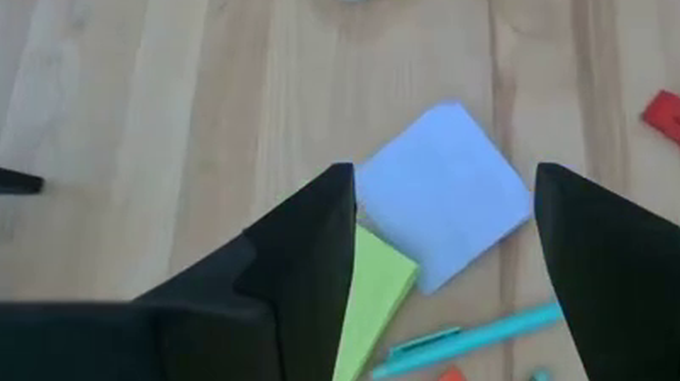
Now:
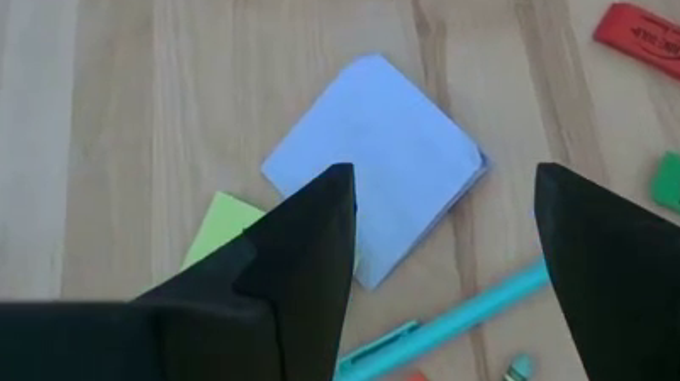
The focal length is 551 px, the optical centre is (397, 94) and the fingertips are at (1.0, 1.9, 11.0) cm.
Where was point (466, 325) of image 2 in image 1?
[500, 337]
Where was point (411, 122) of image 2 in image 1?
[478, 166]
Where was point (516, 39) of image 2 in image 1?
[574, 108]
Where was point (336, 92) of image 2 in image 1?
[419, 130]
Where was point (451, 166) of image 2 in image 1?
[505, 207]
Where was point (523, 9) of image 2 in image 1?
[584, 83]
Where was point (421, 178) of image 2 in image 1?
[481, 213]
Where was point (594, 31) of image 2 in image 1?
[642, 112]
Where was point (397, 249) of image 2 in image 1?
[454, 265]
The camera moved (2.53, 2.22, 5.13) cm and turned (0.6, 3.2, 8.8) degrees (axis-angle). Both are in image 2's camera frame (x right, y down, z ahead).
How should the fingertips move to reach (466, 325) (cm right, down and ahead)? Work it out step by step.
Same point in image 1: (500, 337)
Lens distortion: small
Corrected for the turn = (500, 337) rotated by (-0.6, -3.2, -8.8) degrees = (505, 325)
Parallax in x = 505 - 466 = 39 px
Pixels from centre = 505 - 397 = 108 px
Depth = (focal length · move right - pixels from centre · move ahead) / parallax = (551 · 2.53 - 108 · 5.13) / 39 = (1394.03 - 554.04) / 39 = 839.99 / 39 = 21.5 cm
Right of the camera = (x - centre x) · depth / focal length = (466 - 397) · 21.5 / 551 = 2.7 cm
Down from the camera = (y - centre y) · depth / focal length = (325 - 94) · 21.5 / 551 = 9.0 cm
Offset = (right, down, depth) - fingertips = (2.7, 9.0, 21.5) - (1.0, 1.9, 11.0) = (1.7, 7.1, 10.5) cm
Between the fingers? no
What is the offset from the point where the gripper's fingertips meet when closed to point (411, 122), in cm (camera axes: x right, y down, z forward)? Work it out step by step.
Same point in image 1: (478, 166)
Lens distortion: small
Corrected for the turn = (478, 166) rotated by (-0.6, -3.2, -8.8) degrees = (457, 160)
Parallax in x = 457 - 411 = 46 px
Pixels from centre = 457 - 397 = 60 px
Depth = (focal length · move right - pixels from centre · move ahead) / parallax = (551 · 2.53 - 60 · 5.13) / 46 = (1394.03 - 307.8) / 46 = 1086.23 / 46 = 23.6 cm
Right of the camera = (x - centre x) · depth / focal length = (411 - 397) · 23.6 / 551 = 0.6 cm
Down from the camera = (y - centre y) · depth / focal length = (122 - 94) · 23.6 / 551 = 1.2 cm
Offset = (right, down, depth) - fingertips = (0.6, 1.2, 23.6) - (1.0, 1.9, 11.0) = (-0.4, -0.7, 12.6) cm
Between the fingers? no
